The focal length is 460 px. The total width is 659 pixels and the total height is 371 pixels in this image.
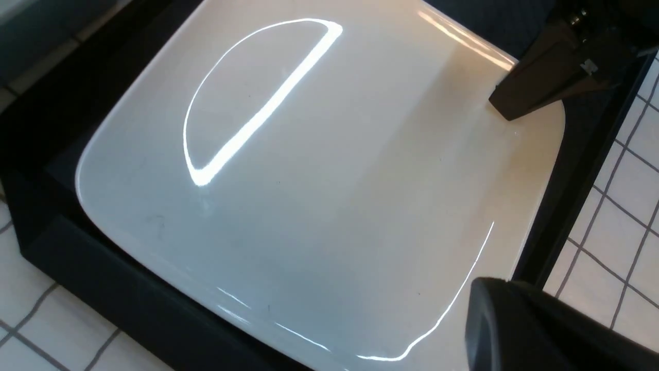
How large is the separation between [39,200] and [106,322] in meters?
0.070

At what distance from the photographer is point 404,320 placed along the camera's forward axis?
26.2 cm

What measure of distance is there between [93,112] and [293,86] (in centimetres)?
11.5

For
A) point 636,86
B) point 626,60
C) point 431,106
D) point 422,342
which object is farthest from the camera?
point 636,86

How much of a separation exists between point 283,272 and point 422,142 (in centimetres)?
12.1

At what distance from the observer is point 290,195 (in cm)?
27.0

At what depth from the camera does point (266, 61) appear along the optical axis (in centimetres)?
29.0

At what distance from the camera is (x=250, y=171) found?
0.880ft

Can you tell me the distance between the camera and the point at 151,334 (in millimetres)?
218

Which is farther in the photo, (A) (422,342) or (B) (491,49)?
(B) (491,49)

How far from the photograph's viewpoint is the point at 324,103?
29.1cm

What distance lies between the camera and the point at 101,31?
0.896ft

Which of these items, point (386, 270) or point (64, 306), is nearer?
point (64, 306)

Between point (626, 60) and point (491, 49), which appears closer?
point (626, 60)

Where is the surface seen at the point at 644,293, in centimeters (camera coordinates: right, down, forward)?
(20.8, 6.8, 30.9)

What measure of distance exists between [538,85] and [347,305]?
167 mm

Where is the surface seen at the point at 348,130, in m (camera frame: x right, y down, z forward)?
(0.011, -0.038, 0.289)

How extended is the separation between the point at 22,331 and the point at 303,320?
0.449 ft

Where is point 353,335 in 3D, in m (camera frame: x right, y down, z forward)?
(0.012, 0.078, 0.253)

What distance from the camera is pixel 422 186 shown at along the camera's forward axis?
289mm

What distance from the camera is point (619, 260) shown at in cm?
31.2

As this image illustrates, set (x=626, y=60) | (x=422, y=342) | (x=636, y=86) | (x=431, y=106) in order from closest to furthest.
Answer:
(x=626, y=60) → (x=422, y=342) → (x=431, y=106) → (x=636, y=86)

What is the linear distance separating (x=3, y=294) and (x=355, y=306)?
0.177 meters
